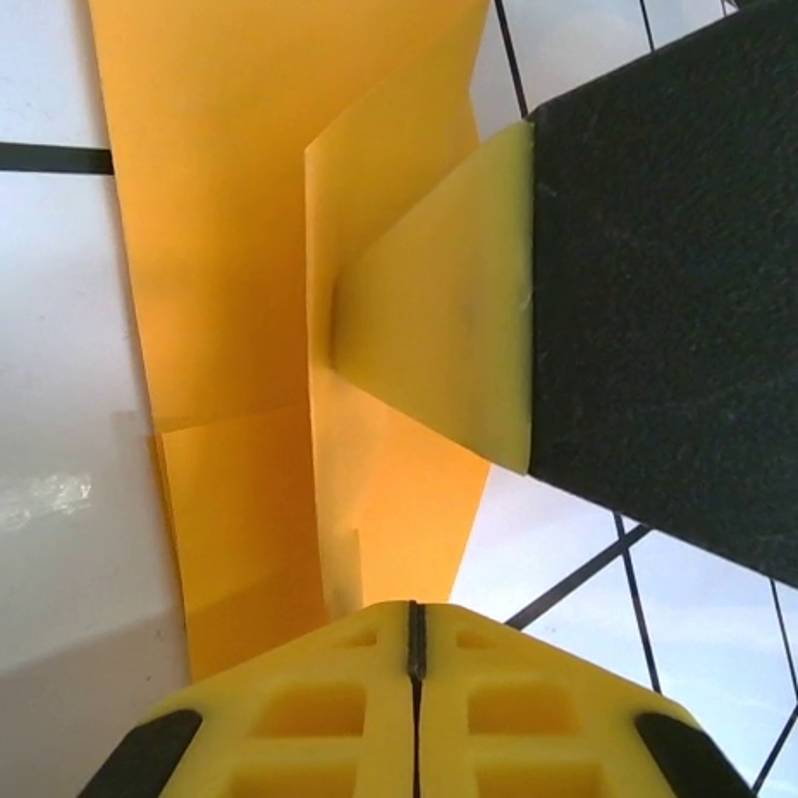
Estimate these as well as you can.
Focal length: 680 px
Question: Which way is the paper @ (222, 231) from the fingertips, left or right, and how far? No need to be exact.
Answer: Something like 0.03 meters left.

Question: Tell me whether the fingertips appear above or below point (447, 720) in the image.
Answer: The fingertips appear above point (447, 720) in the image.

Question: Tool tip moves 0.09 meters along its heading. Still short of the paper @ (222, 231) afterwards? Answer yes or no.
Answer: No.

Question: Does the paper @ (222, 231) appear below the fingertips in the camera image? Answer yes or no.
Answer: No.

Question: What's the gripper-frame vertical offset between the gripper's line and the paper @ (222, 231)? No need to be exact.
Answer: I'd say 0.05 meters up.

